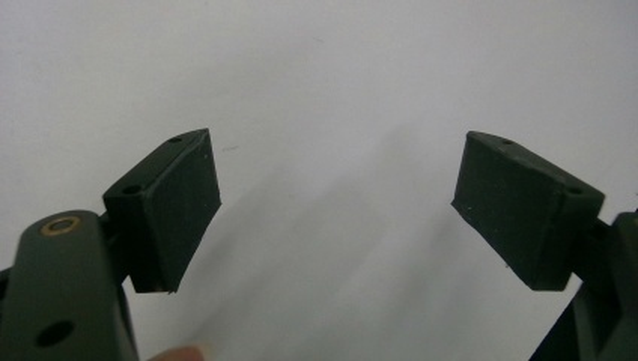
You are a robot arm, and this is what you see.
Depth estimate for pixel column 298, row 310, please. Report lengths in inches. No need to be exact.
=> 4 in.
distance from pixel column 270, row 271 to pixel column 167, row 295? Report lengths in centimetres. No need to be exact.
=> 3 cm.
